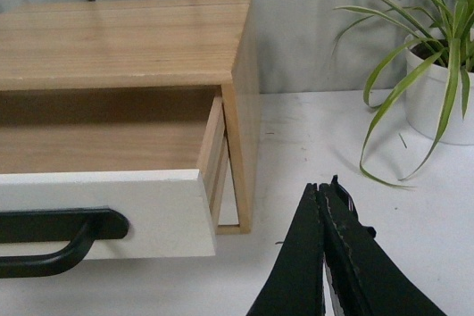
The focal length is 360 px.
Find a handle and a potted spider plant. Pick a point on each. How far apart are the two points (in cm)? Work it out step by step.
Handle: pixel (100, 222), depth ≈ 22.8 cm
Potted spider plant: pixel (449, 87), depth ≈ 44.6 cm
Difference across the image ≈ 34.8 cm
Depth difference = 44.6 − 22.8 = 21.8 cm
Total distance = √(difference across the image² + depth difference²) = √(34.8² + 21.8²) = 41.1 cm
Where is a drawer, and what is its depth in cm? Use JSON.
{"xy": [142, 153], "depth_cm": 34.8}
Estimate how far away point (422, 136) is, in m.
0.568
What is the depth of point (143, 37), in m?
0.387
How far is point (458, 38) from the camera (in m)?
0.462
